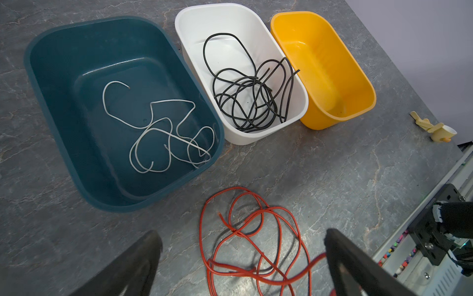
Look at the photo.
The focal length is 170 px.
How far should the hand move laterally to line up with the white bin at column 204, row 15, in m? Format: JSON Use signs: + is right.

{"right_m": -0.058}

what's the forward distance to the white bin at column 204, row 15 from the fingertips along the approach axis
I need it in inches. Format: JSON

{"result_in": 12.0}

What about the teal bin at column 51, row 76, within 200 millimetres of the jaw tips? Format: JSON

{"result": false}

